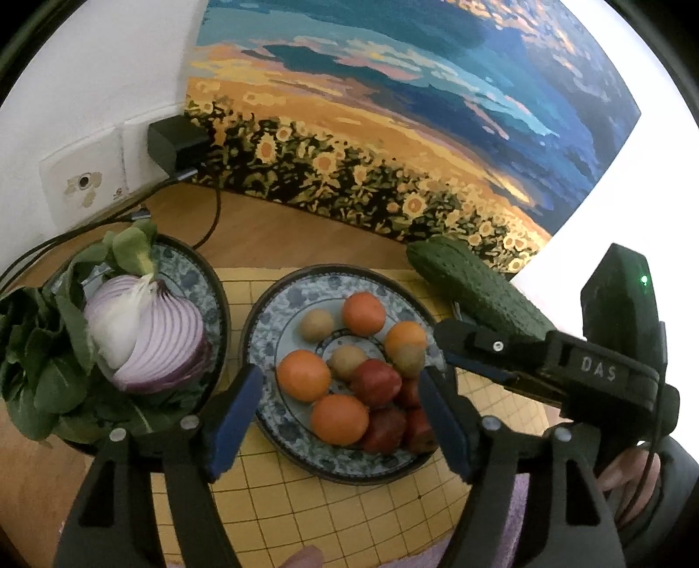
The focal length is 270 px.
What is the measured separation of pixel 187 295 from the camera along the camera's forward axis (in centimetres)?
18.1

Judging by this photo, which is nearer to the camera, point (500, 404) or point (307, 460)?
point (307, 460)

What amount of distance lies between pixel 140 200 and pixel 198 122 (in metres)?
0.110

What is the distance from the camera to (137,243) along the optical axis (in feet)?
0.485

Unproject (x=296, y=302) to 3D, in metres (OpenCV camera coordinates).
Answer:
(-0.032, 0.003, 0.211)

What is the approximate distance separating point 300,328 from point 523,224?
31.2 centimetres

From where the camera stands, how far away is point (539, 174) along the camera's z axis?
225 mm

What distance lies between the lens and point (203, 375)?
15.1 cm

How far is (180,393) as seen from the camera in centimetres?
14.1

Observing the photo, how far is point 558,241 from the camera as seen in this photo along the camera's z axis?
293 mm

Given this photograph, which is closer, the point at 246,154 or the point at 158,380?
the point at 158,380

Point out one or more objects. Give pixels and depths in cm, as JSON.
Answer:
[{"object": "cut red onion", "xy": [153, 337], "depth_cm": 11.5}, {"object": "blue-patterned fruit plate", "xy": [280, 306], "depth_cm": 20.1}, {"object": "red apple", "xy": [376, 382], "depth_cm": 15.4}, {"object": "yellow grid mat", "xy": [350, 516], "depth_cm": 13.8}]

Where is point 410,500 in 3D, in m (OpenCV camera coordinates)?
(0.055, 0.154, 0.155)

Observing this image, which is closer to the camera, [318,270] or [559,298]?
[318,270]

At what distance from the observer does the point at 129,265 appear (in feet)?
0.479

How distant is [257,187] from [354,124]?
0.417 ft

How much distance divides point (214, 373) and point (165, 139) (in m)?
0.208

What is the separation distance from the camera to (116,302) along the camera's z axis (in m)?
0.107
